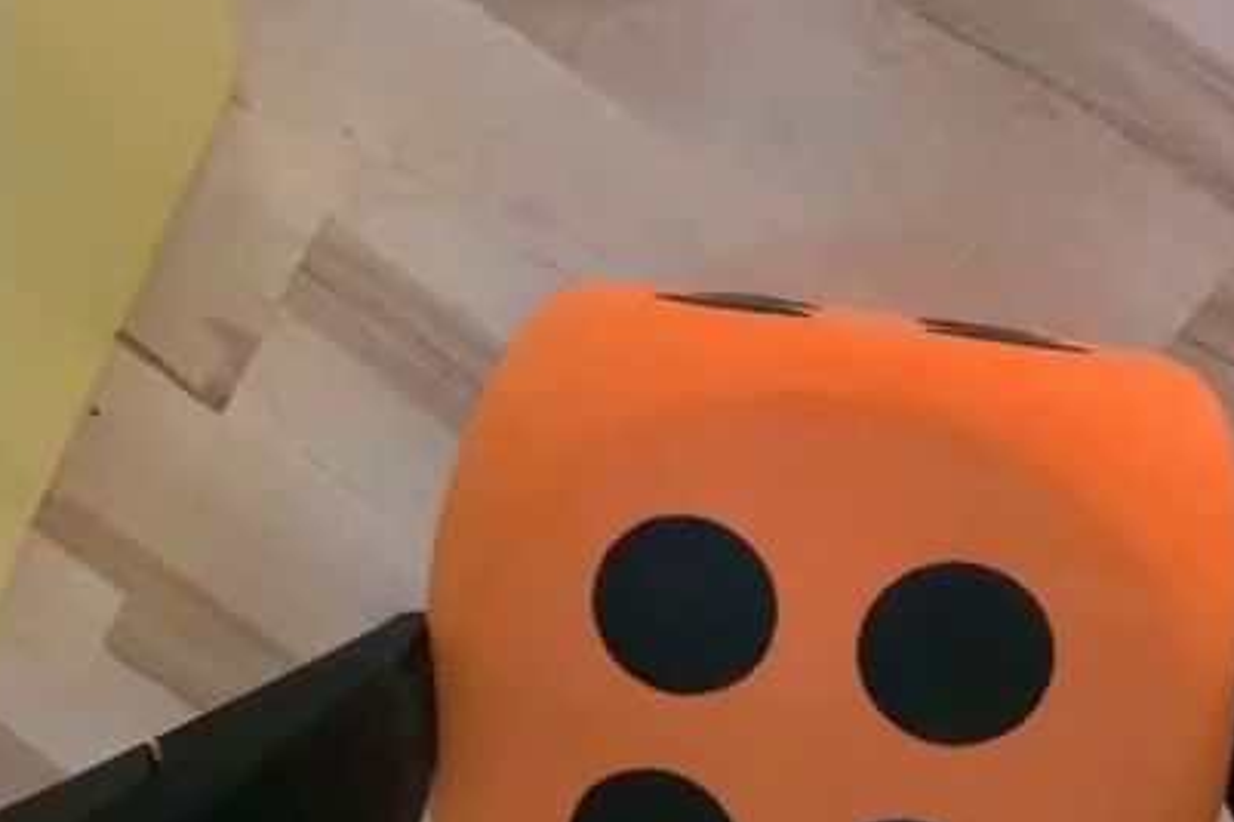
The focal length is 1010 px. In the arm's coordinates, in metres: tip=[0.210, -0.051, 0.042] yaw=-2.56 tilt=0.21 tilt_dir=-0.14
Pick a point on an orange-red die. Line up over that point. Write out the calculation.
Orange-red die: at (838, 604)
Where the gripper would land: (837, 673)
Error right in the picture ≈ 0.001 m
Error up in the picture ≈ 0.014 m
Picture right, in the arm's axes = (cos(yaw), sin(yaw)) = (cos(-2.56), sin(-2.56)) = (-0.836, -0.549)
Picture up, in the arm's axes = (-sin(yaw), cos(yaw)) = (0.549, -0.836)
Move = error right * picture right + error up * picture up = 0.001 * (-0.836, -0.549) + 0.014 * (0.549, -0.836) = (0.007, -0.012) m
Target = tip + move = (0.210, -0.051) + (0.007, -0.012) = (0.217, -0.063) m
Distance to move = sqrt(0.007^2 + (-0.012)^2) = 0.014 m
Already lined up (within 0.02 m)? 0.014 < 0.02, so yes
